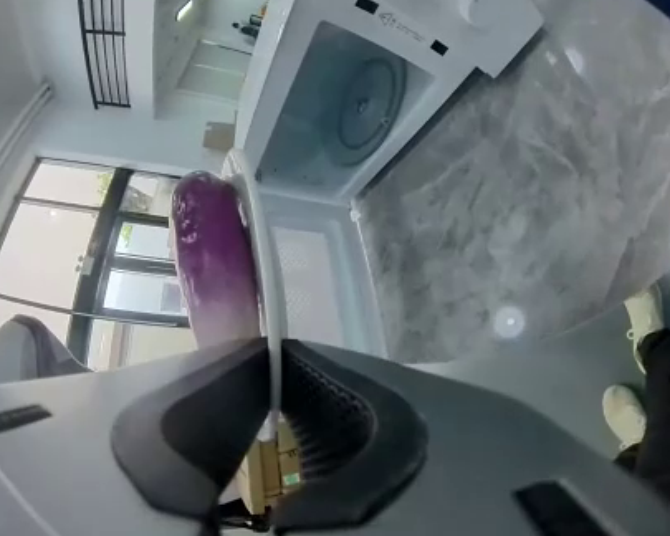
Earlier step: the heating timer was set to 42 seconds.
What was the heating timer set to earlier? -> 42 seconds
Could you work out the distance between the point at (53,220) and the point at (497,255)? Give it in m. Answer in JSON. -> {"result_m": 4.944}
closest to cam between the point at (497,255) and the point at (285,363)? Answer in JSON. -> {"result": "point at (285,363)"}
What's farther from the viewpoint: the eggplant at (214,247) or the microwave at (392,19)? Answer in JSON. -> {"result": "microwave"}
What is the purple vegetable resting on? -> It is on a white plate held in your gripper.
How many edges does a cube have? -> 12 edges
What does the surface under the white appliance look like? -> A grey, marble-patterned countertop
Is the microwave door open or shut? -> The microwave door is open.
